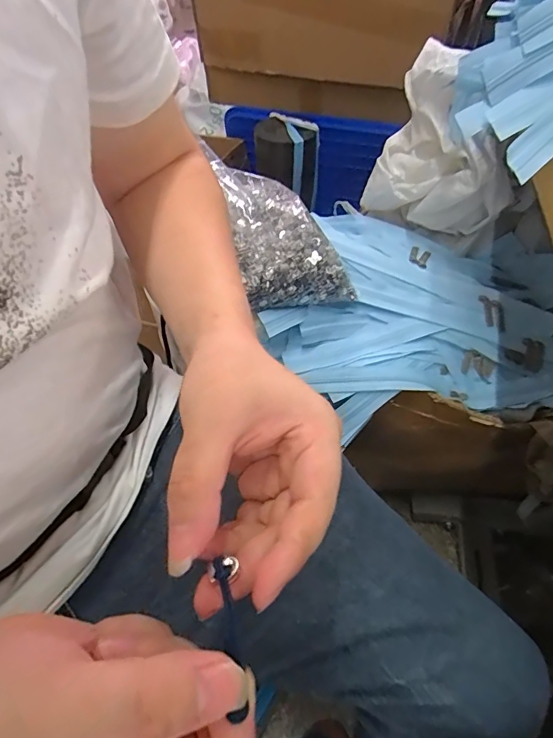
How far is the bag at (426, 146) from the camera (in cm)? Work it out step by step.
Edges: (466, 50), (404, 220)
Real span ~ 24.0 cm
Span in the image = sqrt((466 - 404)**2 + (220 - 50)**2) = 181 px
Focal length ~ 440 px
Distance from the camera = focal length * real span / span in the image = 440 * 24.0 / 181 = 58.3 cm
